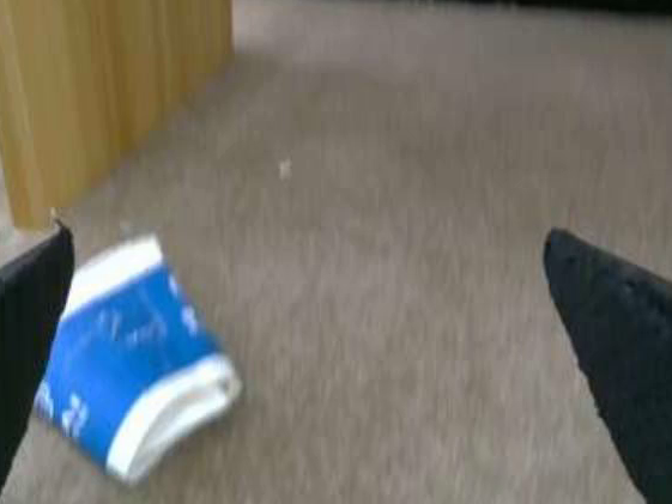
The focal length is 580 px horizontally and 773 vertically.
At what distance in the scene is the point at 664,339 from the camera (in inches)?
3.78

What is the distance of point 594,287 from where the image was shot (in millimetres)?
110

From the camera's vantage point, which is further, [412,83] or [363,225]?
[412,83]

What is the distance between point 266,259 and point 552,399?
0.629 feet

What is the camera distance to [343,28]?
2.698 feet

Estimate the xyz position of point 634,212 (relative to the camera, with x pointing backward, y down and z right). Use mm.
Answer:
(-477, -23, 227)

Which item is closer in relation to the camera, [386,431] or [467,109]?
[386,431]

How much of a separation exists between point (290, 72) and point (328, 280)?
0.36 m

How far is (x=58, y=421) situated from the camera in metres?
0.30

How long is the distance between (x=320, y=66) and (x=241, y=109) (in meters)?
0.14

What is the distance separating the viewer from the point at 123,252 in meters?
0.38

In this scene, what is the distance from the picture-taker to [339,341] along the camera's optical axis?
34.9 centimetres

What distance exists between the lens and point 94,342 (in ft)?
1.05

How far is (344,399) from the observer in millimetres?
317

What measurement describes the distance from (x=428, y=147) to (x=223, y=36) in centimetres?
31.1

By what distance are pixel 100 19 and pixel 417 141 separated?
0.30m

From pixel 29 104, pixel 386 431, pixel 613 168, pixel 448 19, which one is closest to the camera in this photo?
pixel 386 431

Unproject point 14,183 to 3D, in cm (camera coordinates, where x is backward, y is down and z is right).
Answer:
(-43.3, -4.1, -25.6)

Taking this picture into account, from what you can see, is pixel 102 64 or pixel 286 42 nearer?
pixel 102 64

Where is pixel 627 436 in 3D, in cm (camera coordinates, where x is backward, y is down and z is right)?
(-10.6, 2.4, 4.9)

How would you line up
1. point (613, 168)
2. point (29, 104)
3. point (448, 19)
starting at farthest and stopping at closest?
point (448, 19), point (613, 168), point (29, 104)

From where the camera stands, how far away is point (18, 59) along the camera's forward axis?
0.41 m

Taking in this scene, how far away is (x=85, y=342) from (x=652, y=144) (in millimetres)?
510
